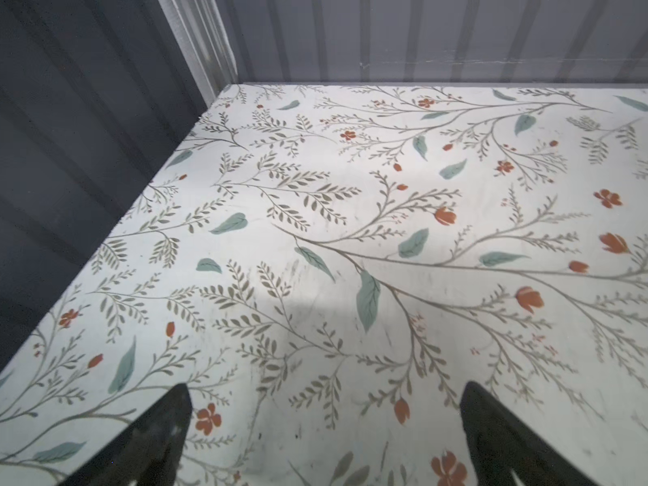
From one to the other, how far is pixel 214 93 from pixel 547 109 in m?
0.408

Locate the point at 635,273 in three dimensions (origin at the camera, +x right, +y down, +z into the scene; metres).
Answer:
(0.194, 0.018, 0.169)

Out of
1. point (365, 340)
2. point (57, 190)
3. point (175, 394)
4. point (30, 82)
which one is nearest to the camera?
point (175, 394)

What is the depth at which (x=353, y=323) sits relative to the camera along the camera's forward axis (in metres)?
0.174

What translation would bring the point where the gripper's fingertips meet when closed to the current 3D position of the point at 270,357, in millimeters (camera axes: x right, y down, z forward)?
(-33, 15, 75)

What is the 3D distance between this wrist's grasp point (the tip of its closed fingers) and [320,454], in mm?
68

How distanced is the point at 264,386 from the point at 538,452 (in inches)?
5.23

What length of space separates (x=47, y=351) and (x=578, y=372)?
0.331 meters

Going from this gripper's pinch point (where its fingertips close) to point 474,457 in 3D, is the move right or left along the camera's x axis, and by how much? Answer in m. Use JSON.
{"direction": "right", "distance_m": 0.048}

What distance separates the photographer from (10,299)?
0.722 ft

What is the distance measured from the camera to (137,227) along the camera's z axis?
244mm

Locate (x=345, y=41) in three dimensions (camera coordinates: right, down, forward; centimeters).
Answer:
(2.7, -23.5, 34.0)

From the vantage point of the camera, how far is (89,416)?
0.164 meters

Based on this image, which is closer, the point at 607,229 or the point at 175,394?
the point at 175,394

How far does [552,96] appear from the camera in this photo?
27.2 cm

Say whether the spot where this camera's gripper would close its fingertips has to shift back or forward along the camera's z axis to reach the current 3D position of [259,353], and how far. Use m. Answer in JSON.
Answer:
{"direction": "forward", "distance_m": 0.077}

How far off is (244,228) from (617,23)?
40.5 cm

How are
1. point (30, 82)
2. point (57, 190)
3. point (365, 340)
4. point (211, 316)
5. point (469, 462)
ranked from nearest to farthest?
point (469, 462) < point (365, 340) < point (211, 316) < point (30, 82) < point (57, 190)

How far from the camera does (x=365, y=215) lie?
221 mm

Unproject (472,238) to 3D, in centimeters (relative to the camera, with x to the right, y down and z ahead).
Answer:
(10.7, -0.3, 19.7)

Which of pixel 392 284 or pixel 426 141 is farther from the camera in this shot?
pixel 426 141

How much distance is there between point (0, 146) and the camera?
0.671 ft

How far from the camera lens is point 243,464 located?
141 millimetres

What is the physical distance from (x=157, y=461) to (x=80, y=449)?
12.7 cm

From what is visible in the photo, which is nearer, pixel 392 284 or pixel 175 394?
pixel 175 394

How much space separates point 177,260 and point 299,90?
0.794 feet

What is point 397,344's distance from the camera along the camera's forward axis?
6.46 inches
